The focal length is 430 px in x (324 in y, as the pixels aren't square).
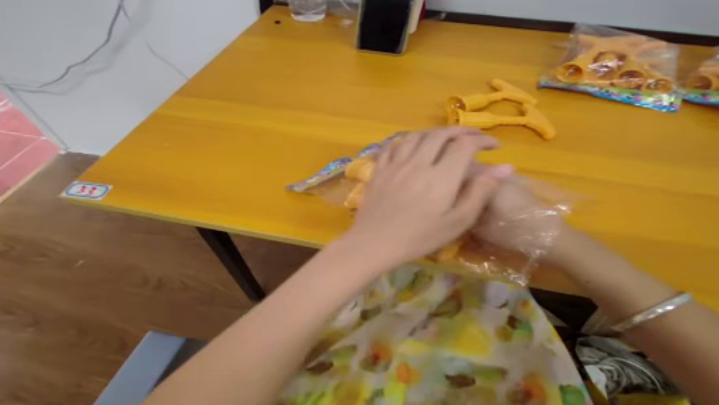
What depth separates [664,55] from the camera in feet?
1.993

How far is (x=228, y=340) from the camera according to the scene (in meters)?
0.285

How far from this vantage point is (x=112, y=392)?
0.381 metres

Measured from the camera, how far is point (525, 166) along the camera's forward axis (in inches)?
18.03

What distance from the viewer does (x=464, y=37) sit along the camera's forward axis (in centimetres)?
67.2

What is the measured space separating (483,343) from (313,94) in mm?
430

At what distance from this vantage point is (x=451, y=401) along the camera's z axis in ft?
1.378

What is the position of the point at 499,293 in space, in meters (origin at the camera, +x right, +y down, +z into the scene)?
(0.156, 0.134, 0.480)

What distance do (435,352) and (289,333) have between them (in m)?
0.226

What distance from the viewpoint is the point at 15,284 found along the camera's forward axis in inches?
43.73

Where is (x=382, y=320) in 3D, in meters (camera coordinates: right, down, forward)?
(0.028, 0.187, 0.518)

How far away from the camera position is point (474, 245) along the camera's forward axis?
0.393 m

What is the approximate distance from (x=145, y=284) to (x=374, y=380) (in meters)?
0.860

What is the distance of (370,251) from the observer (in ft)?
0.901

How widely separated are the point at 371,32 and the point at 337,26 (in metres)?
0.120

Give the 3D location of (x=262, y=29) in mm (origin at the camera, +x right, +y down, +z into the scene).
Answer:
(-157, -369, 674)

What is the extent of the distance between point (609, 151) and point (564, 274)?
270 millimetres

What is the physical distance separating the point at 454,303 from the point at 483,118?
27.8cm
